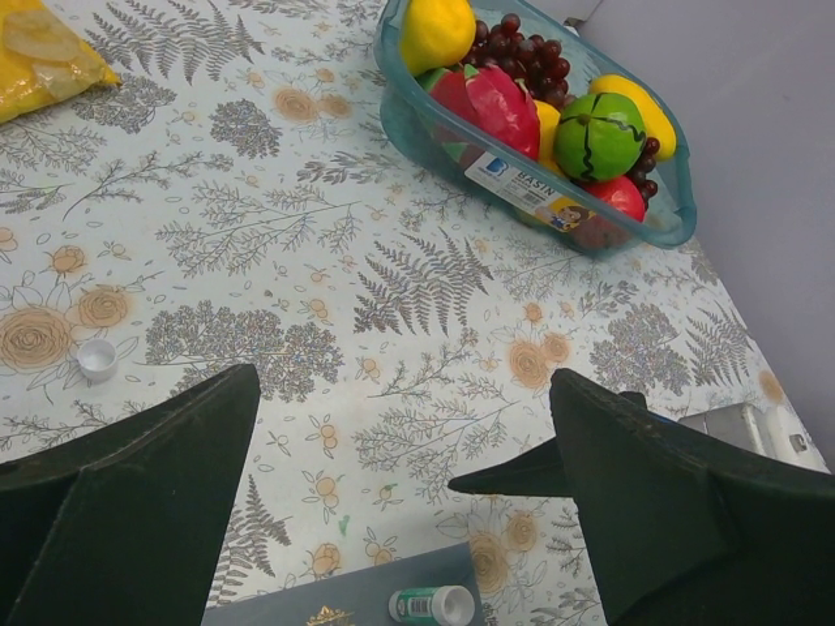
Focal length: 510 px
The side of the gripper that the small white cap located at (97, 352) is on is the left.
The axial distance from the jaws to the small white cap located at (97, 352) is 3.8 inches.
The straight-line distance between the gripper tips and the green-and-white glue stick is 7.3 inches.
